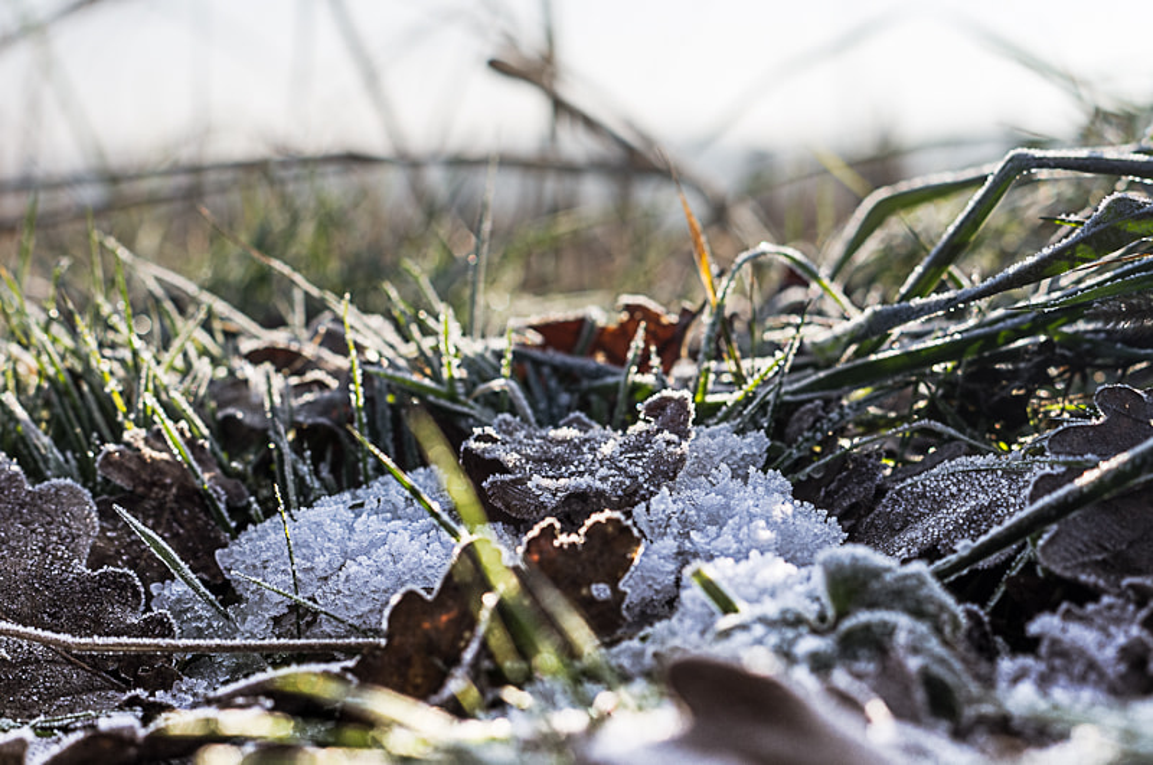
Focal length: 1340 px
Prompt: Tell me how far it is between the green grass blade @ (x=173, y=562) and the frost-covered leaf @ (x=577, y=461). [cm]
Response: 8.3 centimeters

Prompt: Jaw opening for the sunlit grass blade @ (x=189, y=463)? [cm]
Response: 0.3 centimeters

Prompt: Planning a pinch grasp on the green grass blade @ (x=173, y=562): how wide is it? [cm]
Response: 0.3 centimeters

Prompt: How much distance separates the camera from the frost-covered leaf @ (x=577, y=461)? [cm]
Response: 27.7 centimeters

